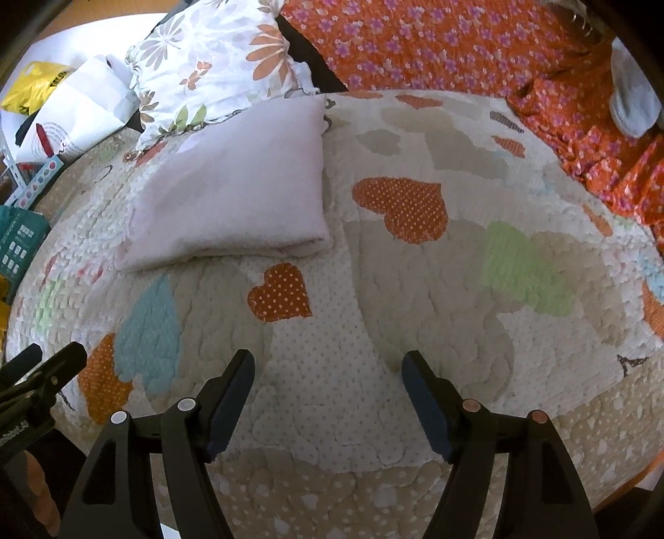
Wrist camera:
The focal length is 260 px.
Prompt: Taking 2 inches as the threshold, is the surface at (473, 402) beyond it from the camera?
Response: yes

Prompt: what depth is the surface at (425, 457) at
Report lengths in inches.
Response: about 3.8 inches

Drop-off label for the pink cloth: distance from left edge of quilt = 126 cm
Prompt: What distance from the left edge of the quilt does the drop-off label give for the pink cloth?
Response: 126 cm

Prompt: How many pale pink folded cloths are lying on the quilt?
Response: Just one

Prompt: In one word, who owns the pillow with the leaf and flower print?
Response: Unknown

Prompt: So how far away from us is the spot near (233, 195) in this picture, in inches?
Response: about 6.4 inches

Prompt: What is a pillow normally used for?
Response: It is normally used to support the head while resting or sleeping.

